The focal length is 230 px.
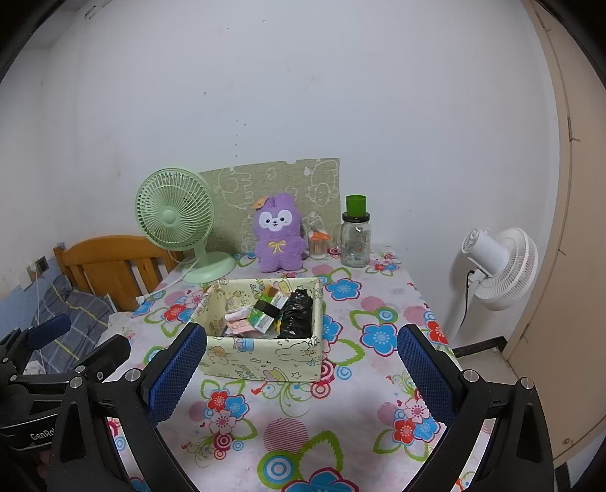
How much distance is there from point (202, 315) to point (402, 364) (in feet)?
1.100

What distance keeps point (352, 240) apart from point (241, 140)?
0.435m

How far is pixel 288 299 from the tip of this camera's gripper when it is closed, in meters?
0.241

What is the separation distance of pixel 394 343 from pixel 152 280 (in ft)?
2.888

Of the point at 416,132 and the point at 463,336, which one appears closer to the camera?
the point at 416,132

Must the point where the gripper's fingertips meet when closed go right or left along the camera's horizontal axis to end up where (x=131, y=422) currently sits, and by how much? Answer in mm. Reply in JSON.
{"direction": "left", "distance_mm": 51}

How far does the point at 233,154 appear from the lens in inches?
24.86

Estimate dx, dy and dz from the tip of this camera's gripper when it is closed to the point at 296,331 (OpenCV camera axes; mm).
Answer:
(-8, 69, 201)

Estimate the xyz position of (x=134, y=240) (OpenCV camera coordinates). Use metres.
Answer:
(-0.636, -0.071, 0.725)

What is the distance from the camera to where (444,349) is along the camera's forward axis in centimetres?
33.4

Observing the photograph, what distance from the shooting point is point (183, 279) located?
0.636 m

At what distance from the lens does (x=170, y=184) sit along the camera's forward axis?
18.01 inches

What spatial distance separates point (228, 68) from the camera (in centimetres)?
50.1

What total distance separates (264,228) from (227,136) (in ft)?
1.017

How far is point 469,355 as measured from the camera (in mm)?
1016

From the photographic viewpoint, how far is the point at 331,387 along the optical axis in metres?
0.308

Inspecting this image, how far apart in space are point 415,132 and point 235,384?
779 mm

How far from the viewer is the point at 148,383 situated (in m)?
0.061

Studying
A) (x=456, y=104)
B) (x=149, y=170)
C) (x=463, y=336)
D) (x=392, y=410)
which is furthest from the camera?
(x=463, y=336)

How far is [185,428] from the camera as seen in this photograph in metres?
0.240

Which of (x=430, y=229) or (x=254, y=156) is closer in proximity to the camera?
(x=254, y=156)

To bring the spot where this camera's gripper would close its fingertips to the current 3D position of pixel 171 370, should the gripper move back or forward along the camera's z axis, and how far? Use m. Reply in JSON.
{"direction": "back", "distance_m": 0.058}

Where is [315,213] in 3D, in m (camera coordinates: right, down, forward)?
(0.045, -0.142, 0.705)

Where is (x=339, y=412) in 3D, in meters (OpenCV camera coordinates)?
(0.053, 0.211, 0.268)

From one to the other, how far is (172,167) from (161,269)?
512mm

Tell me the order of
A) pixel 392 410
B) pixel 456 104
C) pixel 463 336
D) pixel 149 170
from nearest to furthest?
pixel 392 410 < pixel 456 104 < pixel 149 170 < pixel 463 336

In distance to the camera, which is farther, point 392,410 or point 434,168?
point 434,168
